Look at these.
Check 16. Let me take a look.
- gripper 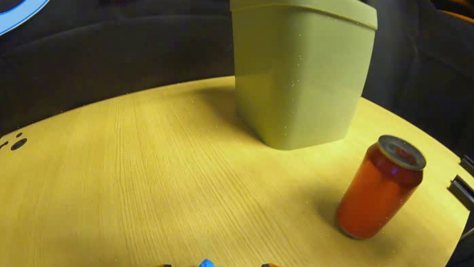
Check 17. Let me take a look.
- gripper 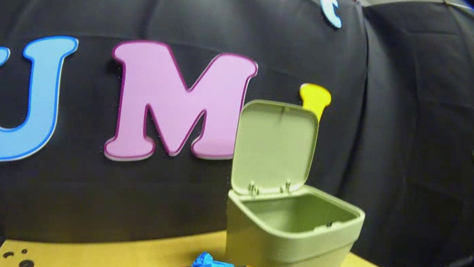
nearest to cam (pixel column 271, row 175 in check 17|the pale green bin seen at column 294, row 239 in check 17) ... The pale green bin seen at column 294, row 239 in check 17.
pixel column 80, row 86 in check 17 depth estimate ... 0.35 m.
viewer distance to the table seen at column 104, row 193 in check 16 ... 0.23 m.
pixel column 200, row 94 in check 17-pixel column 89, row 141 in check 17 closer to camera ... Pixel column 89, row 141 in check 17.
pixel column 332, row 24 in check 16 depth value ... 0.23 m.
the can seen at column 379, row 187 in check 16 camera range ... 0.15 m.
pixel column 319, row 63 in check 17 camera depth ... 0.71 m.
